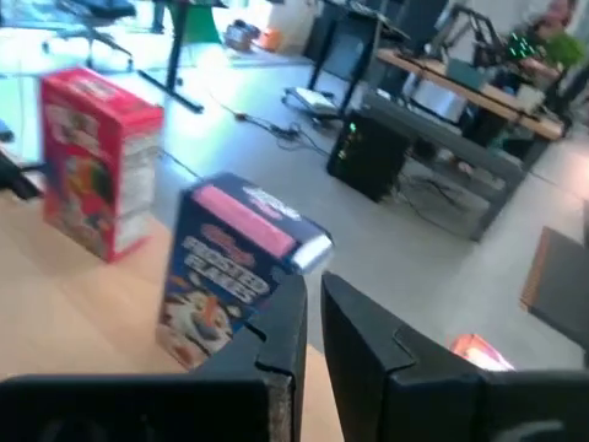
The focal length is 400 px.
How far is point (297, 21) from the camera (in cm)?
482.8
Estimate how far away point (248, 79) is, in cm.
391.7
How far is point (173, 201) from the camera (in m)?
2.069
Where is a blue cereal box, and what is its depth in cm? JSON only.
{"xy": [246, 243], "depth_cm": 18.4}
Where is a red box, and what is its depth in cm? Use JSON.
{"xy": [102, 123], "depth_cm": 24.6}
